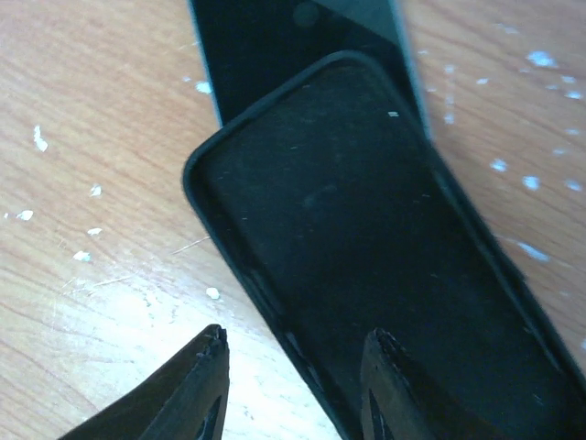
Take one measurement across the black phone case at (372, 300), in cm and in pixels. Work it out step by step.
Actual span: about 7.9 cm
Edges: (289, 357), (485, 225)
Apparent span = sqrt((485 - 289)^2 + (357 - 225)^2) = 236 px
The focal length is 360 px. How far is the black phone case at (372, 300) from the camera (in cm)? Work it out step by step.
Depth = focal length * actual span / apparent span = 360 * 7.9 / 236 = 12.1 cm
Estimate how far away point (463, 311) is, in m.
0.12
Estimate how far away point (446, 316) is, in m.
0.12
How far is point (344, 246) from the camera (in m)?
0.12
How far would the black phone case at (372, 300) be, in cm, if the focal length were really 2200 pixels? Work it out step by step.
Depth = focal length * actual span / apparent span = 2200 * 7.9 / 236 = 73.6 cm
